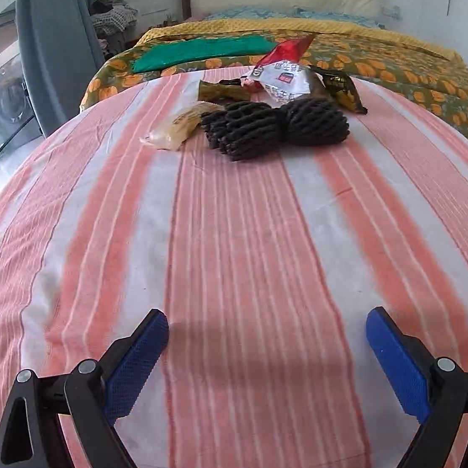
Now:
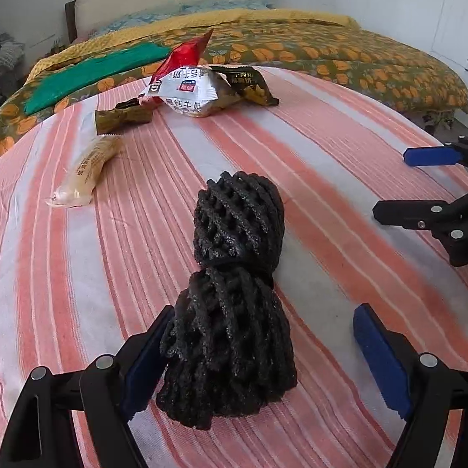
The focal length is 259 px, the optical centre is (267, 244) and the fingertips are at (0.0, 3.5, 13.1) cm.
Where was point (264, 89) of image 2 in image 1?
[354, 95]
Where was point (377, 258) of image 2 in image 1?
[413, 256]
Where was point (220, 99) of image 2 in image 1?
[313, 96]
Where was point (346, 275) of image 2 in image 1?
[379, 262]
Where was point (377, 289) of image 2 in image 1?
[404, 282]
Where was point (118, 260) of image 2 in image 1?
[188, 196]
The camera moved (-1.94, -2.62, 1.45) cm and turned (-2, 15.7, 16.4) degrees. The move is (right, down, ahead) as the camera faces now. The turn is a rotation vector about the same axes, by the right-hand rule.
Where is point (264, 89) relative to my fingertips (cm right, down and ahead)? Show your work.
Match in image 1: (354, 95)
Lens distortion: too large to triangulate
Depth ≈ 24.0 cm
Right of the camera ≈ -0.3 cm
Down from the camera ≈ -16.5 cm
Offset = (right, down, depth) − fingertips = (-0.3, -16.5, 24.0) − (0.0, 3.5, 13.1) = (-0.3, -20.0, 10.9) cm
Between the fingers? no
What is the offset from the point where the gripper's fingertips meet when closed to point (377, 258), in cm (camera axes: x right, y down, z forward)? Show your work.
Match in image 1: (413, 256)
Lens distortion: too large to triangulate
Depth ≈ 14.9 cm
Right of the camera ≈ 6.8 cm
Down from the camera ≈ 0.9 cm
Offset = (right, down, depth) − fingertips = (6.8, 0.9, 14.9) − (0.0, 3.5, 13.1) = (6.8, -2.6, 1.8) cm
Between the fingers? no
